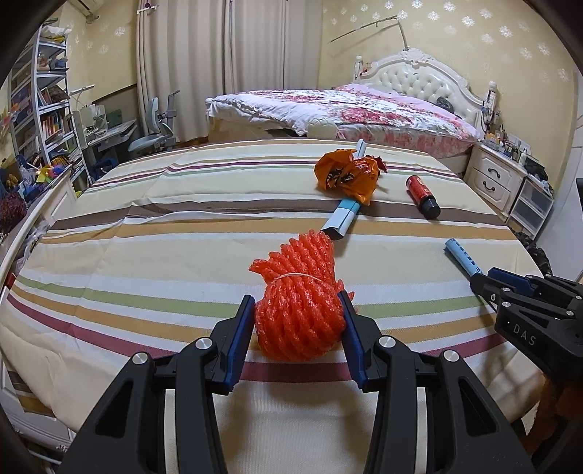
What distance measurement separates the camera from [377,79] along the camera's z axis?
206.0 centimetres

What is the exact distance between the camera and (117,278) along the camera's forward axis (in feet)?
0.509

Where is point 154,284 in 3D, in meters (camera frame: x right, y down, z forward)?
(-0.114, 0.032, 0.154)

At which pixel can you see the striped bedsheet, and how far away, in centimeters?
(146, 255), 17.7 centimeters

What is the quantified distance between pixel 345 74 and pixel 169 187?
132.63 inches

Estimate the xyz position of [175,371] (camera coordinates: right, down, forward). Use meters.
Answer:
(-0.042, 0.045, 0.062)

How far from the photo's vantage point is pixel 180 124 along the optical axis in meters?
2.202

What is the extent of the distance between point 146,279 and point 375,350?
0.581 feet

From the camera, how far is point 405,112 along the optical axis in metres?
1.041

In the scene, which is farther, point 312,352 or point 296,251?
point 296,251

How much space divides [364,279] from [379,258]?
2.9 cm

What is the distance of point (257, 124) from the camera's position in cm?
88.0

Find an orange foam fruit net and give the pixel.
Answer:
(302, 299)

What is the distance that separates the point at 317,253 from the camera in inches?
4.91

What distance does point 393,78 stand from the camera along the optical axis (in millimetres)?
1873

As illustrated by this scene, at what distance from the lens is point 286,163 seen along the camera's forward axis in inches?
12.89

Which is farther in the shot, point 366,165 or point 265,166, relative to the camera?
point 265,166

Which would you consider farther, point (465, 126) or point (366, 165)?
point (465, 126)

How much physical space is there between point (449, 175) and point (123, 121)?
306.6 centimetres
